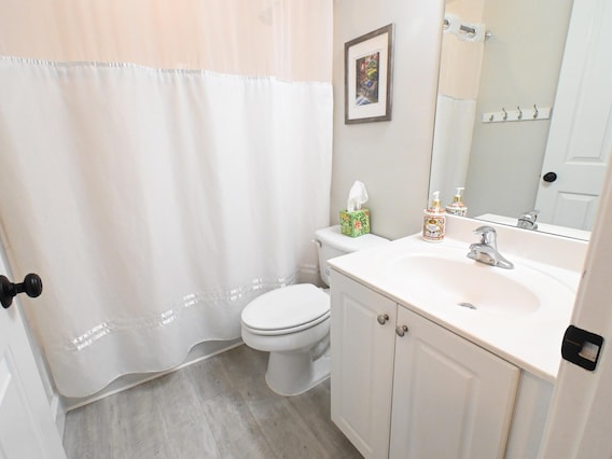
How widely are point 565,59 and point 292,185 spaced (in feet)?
3.95

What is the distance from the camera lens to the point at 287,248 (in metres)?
1.77

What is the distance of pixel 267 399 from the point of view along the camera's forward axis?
5.00ft

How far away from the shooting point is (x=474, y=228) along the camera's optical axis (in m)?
1.16

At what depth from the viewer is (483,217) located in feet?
3.81

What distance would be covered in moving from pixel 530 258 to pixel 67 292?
1764 millimetres

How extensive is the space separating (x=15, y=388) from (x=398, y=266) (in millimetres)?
1025

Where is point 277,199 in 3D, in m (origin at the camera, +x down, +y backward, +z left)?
(-0.16, -1.67, 0.15)

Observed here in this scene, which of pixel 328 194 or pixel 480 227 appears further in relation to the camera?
pixel 328 194

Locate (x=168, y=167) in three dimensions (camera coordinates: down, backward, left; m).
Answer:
(-0.28, -1.40, 0.62)

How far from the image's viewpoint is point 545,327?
0.69 metres

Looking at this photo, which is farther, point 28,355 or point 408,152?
point 408,152

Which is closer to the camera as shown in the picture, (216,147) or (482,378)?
(482,378)

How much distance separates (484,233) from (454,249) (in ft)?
0.43

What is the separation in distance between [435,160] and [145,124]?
1235 millimetres

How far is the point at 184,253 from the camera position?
1.53 metres

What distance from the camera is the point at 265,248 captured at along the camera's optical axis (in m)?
1.74

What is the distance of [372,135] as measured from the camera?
155 centimetres

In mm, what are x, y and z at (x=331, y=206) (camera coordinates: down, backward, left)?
(-146, -1938, -159)

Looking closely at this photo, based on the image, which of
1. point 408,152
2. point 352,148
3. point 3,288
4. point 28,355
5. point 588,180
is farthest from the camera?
point 352,148

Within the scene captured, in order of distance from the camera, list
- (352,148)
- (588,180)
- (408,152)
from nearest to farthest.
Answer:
(588,180)
(408,152)
(352,148)

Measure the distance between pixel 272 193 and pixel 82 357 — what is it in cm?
114

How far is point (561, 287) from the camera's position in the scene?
0.85m
